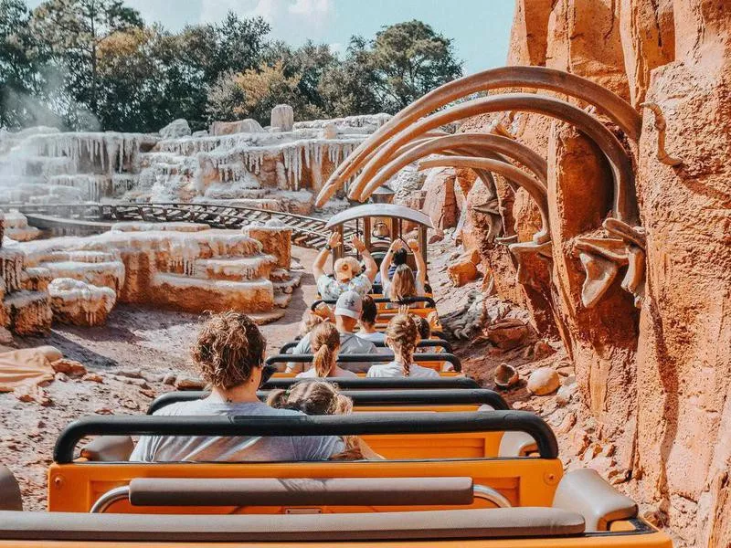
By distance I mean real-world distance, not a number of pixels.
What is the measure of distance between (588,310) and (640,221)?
838mm

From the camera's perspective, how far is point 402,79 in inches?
1646

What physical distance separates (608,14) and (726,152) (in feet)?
11.7

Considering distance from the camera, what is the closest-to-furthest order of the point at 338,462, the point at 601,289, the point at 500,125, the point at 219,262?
the point at 338,462
the point at 601,289
the point at 500,125
the point at 219,262

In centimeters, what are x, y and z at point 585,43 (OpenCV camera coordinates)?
(192, -202, 695)

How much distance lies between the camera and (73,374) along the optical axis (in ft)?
30.1

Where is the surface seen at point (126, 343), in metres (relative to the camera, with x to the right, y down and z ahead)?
(-3.84, 1.12, 12.77)

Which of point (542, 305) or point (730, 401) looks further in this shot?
point (542, 305)

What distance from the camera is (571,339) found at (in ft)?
24.7

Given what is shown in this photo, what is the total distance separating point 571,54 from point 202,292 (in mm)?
9877

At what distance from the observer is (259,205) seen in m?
25.2

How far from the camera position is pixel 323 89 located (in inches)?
1623

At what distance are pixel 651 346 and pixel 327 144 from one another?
23.5 meters

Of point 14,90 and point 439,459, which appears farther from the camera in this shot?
point 14,90

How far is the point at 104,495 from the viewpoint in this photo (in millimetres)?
2098

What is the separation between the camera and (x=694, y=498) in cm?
417

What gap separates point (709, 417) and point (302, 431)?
2734 mm

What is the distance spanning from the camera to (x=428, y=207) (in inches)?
865

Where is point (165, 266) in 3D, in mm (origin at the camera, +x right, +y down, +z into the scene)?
(-3828, -149, 15234)

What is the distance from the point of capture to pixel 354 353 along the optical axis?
496 centimetres

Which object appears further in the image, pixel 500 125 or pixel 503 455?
pixel 500 125

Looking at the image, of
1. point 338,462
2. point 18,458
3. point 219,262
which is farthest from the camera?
point 219,262

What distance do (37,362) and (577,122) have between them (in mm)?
6595
